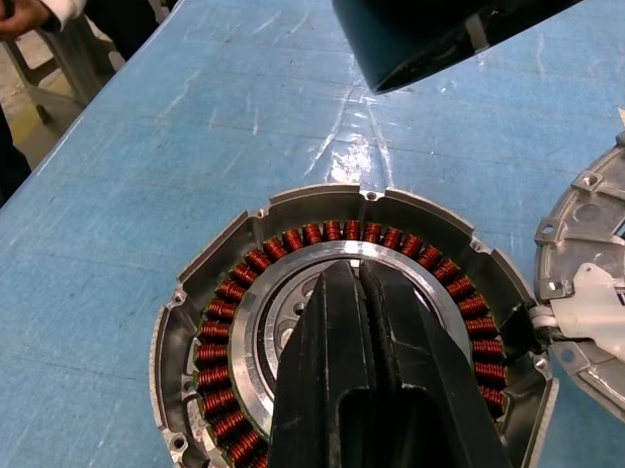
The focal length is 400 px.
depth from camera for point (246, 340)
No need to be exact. Roughly 10cm.
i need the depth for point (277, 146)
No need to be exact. Roughly 19cm.
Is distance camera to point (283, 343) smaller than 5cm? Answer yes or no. No.
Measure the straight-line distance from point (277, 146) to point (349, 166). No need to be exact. Roughly 4cm.
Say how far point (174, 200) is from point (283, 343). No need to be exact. Roughly 9cm.
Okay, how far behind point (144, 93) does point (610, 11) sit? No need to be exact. Roughly 5cm.
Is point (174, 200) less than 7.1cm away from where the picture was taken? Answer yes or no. No.
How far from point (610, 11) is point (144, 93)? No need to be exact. Roughly 30cm.
